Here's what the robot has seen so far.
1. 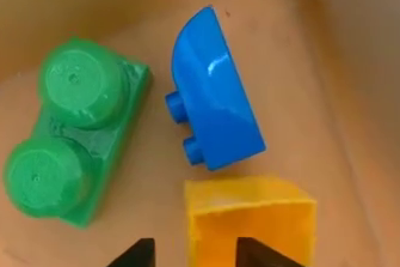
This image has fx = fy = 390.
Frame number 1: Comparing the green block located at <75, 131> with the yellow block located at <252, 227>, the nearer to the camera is the yellow block.
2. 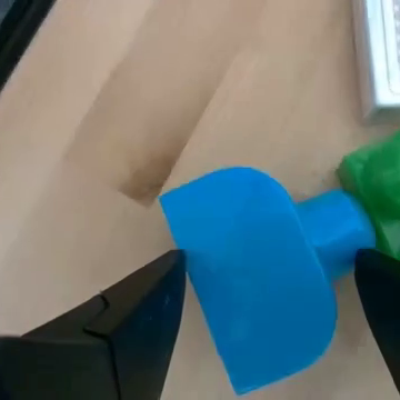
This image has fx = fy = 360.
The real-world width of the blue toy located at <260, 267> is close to 5.7 centimetres.
